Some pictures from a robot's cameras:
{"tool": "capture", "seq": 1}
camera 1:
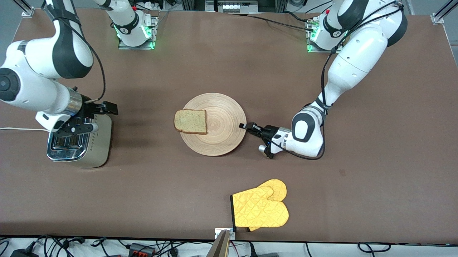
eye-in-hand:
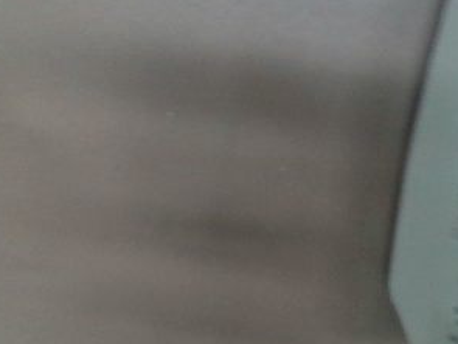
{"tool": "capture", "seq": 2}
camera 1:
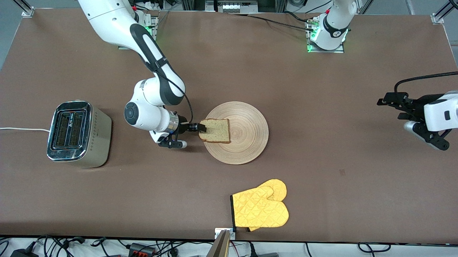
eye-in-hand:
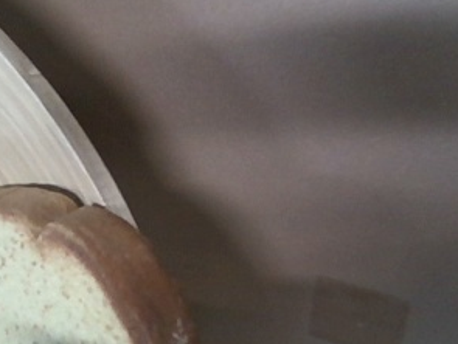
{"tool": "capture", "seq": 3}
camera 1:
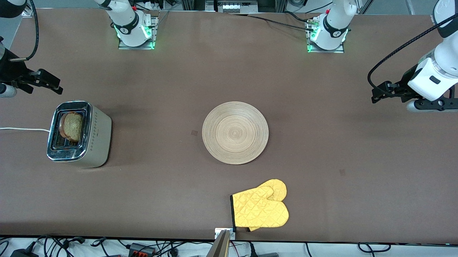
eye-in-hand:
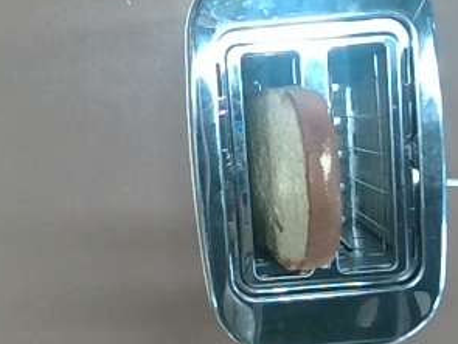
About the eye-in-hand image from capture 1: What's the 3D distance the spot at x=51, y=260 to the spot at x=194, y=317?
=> 10.9 cm
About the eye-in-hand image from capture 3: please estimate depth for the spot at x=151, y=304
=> 56.4 cm
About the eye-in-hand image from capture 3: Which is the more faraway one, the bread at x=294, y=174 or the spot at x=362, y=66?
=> the spot at x=362, y=66
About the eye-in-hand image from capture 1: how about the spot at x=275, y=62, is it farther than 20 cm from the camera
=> yes
